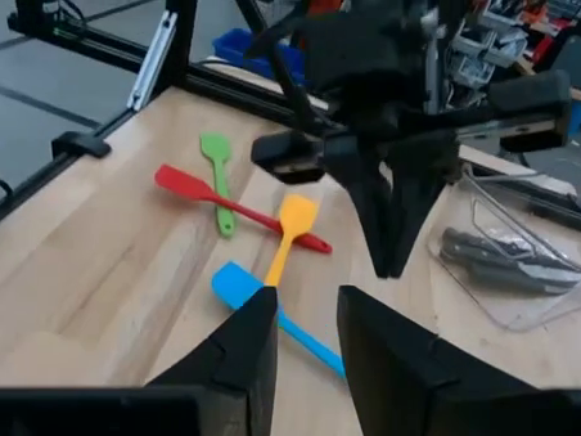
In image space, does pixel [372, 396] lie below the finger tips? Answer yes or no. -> yes
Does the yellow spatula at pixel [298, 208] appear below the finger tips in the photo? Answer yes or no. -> no
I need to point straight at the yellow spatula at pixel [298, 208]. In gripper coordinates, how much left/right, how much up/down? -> right by 1.0 in, then down by 3.3 in
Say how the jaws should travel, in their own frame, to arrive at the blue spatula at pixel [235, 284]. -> left by 1.4 in, then down by 4.5 in, then forward by 8.9 in
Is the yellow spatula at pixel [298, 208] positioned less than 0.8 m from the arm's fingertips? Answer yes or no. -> yes
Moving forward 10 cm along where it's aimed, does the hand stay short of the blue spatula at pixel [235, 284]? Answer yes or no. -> yes
